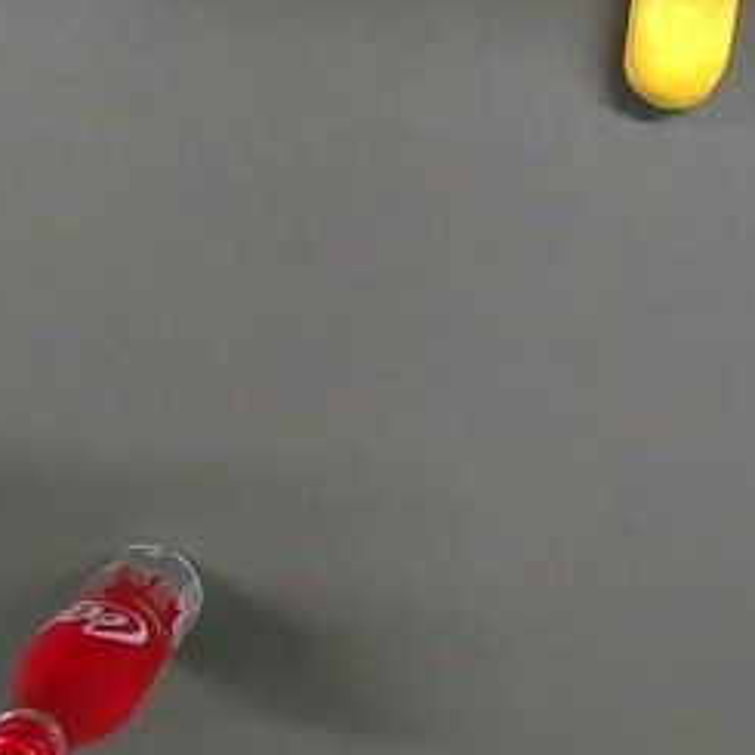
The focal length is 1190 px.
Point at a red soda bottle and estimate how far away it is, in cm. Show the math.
Position in the image: (93, 664)
Edges: (39, 636), (136, 702)
Size in pixels = sqrt((136 - 39)**2 + (702 - 636)**2) = 117 px
True size ~ 4.8 cm
Distance = focal length * true size / size in pixels = 1190 * 4.8 / 117 = 48.8 cm
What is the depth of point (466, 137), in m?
0.564
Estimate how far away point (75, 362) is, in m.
0.584
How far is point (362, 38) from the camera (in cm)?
55.6
